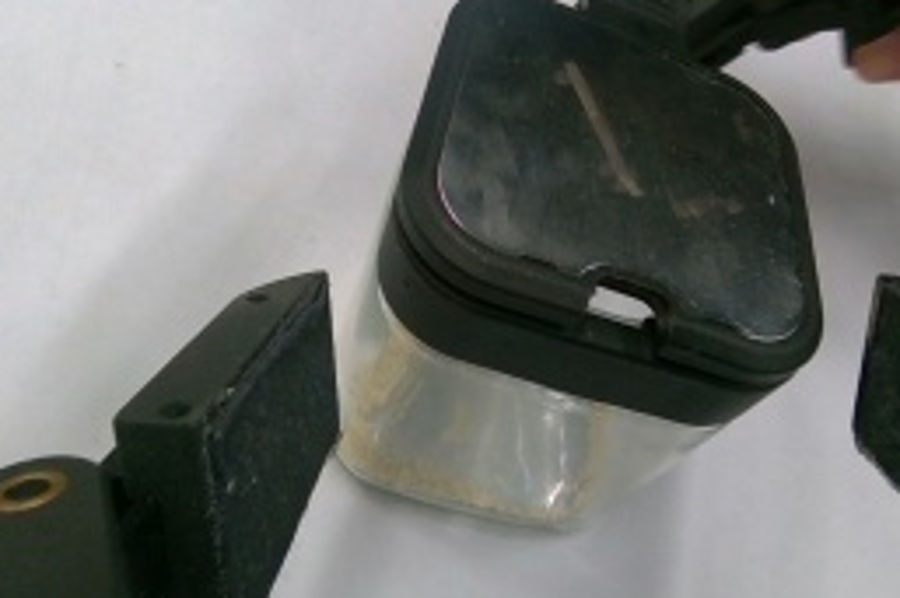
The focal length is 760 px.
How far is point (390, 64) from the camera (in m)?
0.253
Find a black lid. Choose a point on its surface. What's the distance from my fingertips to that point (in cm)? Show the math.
Where the fingertips would meet: at (589, 325), depth ≈ 11.2 cm
Black lid: at (600, 173), depth ≈ 13.2 cm
Ahead = object depth - fingertip depth = 13.2 - 11.2 = 2.0 cm
Right of the fingertips ≈ 0.4 cm
Down from the fingertips ≈ -2.6 cm
Straight-line distance = √(ahead² + right² + down²) = √(2.0² + 0.4² + (-2.6)²) = 3.3 cm
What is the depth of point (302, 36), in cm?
24.6
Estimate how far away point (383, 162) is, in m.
0.230
